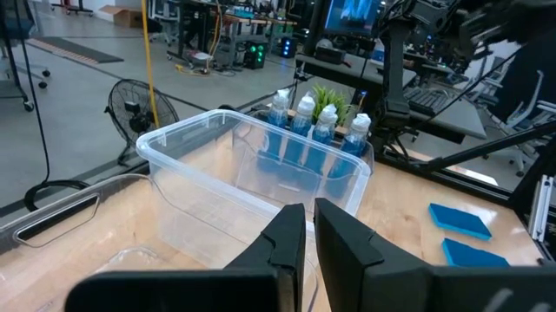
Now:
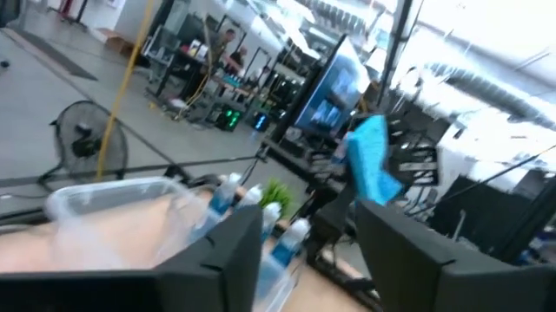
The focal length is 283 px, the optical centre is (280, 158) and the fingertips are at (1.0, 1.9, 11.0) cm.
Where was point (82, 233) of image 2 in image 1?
[172, 164]
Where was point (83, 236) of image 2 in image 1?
[174, 166]
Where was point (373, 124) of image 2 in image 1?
out of view
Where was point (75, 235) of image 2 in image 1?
[167, 167]
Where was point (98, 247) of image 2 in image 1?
[189, 171]
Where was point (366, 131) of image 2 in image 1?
out of view
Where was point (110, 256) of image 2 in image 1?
[202, 176]
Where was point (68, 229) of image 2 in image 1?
[158, 163]
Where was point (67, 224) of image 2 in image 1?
[156, 159]
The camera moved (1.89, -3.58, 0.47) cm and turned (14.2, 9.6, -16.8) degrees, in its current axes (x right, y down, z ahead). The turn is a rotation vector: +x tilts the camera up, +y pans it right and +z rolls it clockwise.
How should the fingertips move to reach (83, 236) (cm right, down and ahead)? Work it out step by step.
Same point in image 1: (174, 166)
Lens distortion: small
Corrected for the turn = (174, 166) rotated by (-14.2, -9.6, 16.8) degrees = (104, 198)
Shift in y = 198 − 236 = -38 px
Pixels from centre = 198 − 158 = 40 px
Depth = (focal length × move down − pixels from centre × move ahead) ÷ shift = (283 × (-3.58) − 40 × 0.47) ÷ (-38) = (-1013.14 − 18.8) ÷ (-38) = -1031.94 ÷ (-38) = 27.2 cm
Right of the camera ≈ -19.2 cm
Down from the camera ≈ 7.5 cm
Offset = (right, down, depth) − fingertips = (-19.2, 7.5, 27.2) − (1.0, 1.9, 11.0) = (-20.2, 5.6, 16.2) cm
Between the fingers? no
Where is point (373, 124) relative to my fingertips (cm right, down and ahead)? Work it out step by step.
Same point in image 1: out of view, so can't triangulate
Depth ≈ 29.8 cm
Right of the camera ≈ 9.9 cm
Down from the camera ≈ -3.7 cm
Offset = (right, down, depth) − fingertips = (9.9, -3.7, 29.8) − (1.0, 1.9, 11.0) = (8.9, -5.6, 18.8) cm
Between the fingers? no
